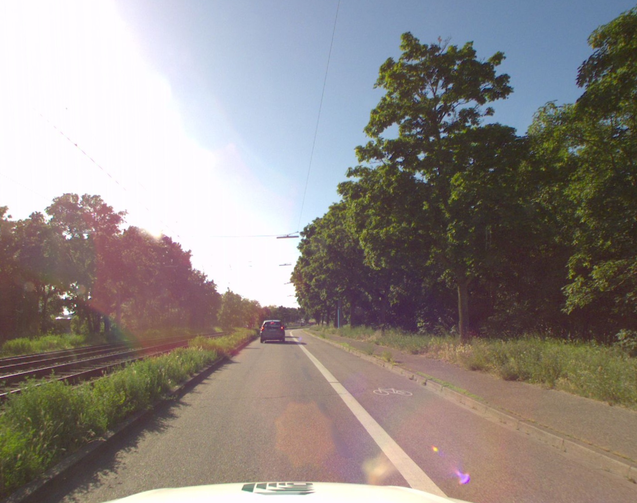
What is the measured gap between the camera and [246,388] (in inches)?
359

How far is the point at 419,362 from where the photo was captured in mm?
13753

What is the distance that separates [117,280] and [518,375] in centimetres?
3501

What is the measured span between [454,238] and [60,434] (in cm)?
1134

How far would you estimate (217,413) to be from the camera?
21.7ft

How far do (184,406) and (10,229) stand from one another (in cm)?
4315

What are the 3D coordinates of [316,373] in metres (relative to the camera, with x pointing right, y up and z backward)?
(-0.09, -3.31, -11.61)

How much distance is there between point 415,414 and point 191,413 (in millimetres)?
3660

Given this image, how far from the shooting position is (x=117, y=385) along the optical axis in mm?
6255

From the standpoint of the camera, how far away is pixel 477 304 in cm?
2730

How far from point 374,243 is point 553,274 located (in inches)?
457

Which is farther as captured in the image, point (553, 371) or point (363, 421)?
point (553, 371)

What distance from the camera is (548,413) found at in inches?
265

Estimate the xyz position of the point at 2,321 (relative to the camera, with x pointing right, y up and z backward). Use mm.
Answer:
(-27317, -5815, -34224)

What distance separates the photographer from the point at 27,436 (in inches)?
137

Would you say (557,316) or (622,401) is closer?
(622,401)

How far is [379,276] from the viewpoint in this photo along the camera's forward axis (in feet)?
90.1

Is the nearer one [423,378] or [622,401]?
[622,401]

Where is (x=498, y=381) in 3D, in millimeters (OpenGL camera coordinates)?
(3950, -2874, -9828)

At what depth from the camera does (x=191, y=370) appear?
10.4 m

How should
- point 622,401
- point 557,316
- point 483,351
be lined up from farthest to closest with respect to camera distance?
point 557,316
point 483,351
point 622,401

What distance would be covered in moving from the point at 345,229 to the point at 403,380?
2079cm

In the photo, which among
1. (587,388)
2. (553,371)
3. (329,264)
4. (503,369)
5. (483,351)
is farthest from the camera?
(329,264)
